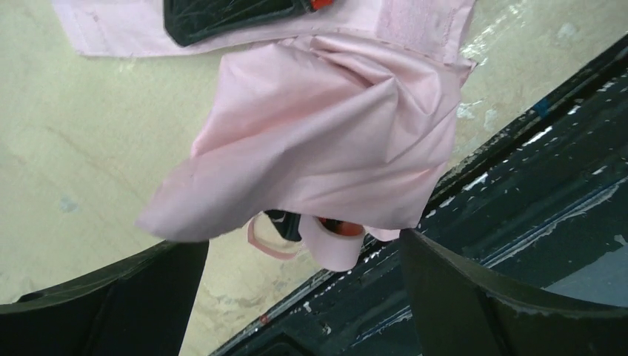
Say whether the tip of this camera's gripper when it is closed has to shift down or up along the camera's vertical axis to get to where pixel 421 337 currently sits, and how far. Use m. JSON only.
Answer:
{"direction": "down", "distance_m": 0.033}

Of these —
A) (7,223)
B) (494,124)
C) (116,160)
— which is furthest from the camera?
(7,223)

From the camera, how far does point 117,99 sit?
0.209 m

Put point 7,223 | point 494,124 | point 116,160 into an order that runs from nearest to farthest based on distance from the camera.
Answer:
point 494,124 < point 116,160 < point 7,223

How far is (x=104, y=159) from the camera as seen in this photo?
22.9 centimetres

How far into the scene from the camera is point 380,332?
0.927 feet

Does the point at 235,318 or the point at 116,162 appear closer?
the point at 116,162

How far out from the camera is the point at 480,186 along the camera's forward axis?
0.219m

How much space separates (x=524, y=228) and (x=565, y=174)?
0.147 feet

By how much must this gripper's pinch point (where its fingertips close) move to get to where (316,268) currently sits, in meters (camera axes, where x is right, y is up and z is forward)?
(0.006, -0.049, 0.115)

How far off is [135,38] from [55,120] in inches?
3.50

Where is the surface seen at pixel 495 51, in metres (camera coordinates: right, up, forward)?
(0.104, 0.075, 0.185)

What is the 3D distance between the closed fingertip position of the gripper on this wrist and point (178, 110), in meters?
0.126

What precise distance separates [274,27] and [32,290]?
0.327 metres

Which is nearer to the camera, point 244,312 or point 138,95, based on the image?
point 138,95

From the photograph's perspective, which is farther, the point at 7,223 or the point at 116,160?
the point at 7,223

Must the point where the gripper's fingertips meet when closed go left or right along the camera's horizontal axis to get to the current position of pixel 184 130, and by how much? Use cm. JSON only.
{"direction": "left", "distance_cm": 8.4}

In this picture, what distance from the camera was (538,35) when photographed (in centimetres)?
18.0

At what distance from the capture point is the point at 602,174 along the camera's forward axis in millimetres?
208

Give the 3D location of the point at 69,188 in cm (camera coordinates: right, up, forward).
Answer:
(-19.0, -0.7, 24.2)

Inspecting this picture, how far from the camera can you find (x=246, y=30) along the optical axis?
16.9 centimetres

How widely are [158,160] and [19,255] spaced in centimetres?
17.1

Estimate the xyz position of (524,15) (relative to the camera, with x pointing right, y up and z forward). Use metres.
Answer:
(0.115, 0.091, 0.176)

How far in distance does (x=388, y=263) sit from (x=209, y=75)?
0.617 feet

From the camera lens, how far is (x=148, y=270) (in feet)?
0.310

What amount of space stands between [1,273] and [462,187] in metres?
0.398

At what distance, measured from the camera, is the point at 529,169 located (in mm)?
211
